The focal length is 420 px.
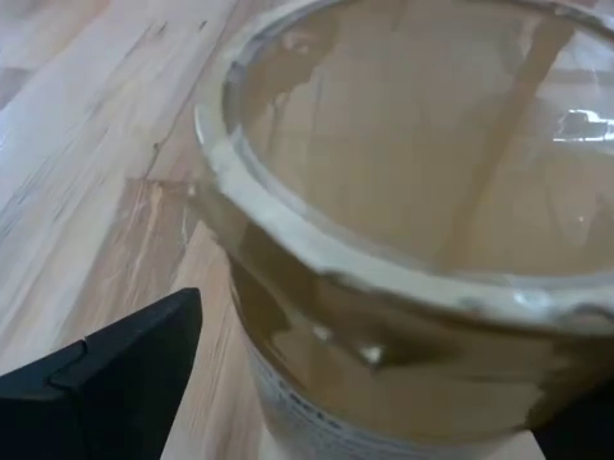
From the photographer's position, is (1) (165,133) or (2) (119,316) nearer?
(2) (119,316)

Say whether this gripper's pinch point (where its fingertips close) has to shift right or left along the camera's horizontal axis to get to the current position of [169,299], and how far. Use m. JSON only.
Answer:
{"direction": "left", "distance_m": 0.043}

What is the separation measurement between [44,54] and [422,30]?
0.956ft

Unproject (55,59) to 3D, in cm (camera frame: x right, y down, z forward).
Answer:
(-16.4, -11.2, 27.1)

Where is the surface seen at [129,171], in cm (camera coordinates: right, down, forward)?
(-8.6, -2.8, 20.2)

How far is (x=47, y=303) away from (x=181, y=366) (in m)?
0.093

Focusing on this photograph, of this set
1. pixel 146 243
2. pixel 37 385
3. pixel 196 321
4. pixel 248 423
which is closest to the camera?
pixel 37 385

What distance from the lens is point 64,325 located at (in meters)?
0.149

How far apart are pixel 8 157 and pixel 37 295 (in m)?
0.093

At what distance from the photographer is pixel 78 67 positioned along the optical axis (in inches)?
10.42

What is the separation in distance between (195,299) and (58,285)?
0.295ft

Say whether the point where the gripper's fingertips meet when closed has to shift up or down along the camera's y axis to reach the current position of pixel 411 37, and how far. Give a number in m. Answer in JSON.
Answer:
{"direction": "up", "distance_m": 0.054}

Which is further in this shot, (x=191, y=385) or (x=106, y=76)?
(x=106, y=76)

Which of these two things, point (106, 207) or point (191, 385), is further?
point (106, 207)

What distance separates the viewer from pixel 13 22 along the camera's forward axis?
0.304 meters

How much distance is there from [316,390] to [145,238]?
0.456ft

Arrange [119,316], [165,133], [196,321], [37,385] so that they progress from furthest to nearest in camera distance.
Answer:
1. [165,133]
2. [119,316]
3. [196,321]
4. [37,385]

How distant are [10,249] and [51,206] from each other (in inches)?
1.01

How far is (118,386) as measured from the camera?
0.221 feet

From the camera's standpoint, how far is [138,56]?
10.81 inches

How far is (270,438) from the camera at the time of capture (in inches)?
4.95

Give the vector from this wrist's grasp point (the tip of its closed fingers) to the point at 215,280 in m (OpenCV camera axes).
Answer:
(-0.047, 0.000, 0.053)

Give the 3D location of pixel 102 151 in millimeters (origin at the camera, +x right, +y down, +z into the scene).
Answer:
(-104, -40, 212)

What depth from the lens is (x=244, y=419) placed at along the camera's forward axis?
0.424 feet

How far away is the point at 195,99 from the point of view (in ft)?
0.799

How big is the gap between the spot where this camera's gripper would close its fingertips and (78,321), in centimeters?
10.3

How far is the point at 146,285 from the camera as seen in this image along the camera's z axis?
0.160 m
